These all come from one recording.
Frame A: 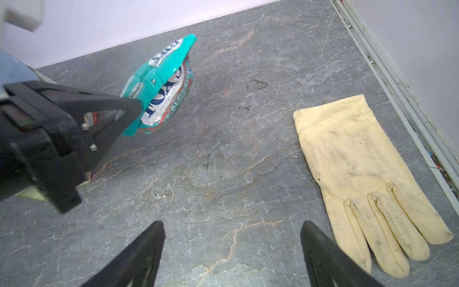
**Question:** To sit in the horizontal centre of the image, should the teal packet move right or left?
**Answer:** right

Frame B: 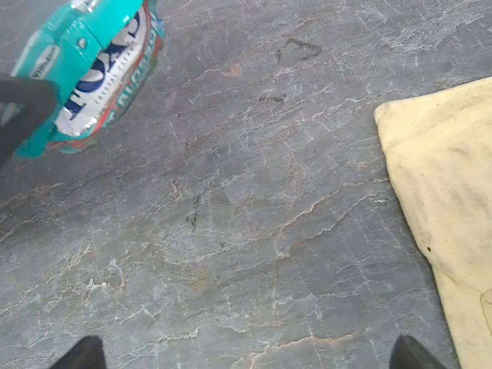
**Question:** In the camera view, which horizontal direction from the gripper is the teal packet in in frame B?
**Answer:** left

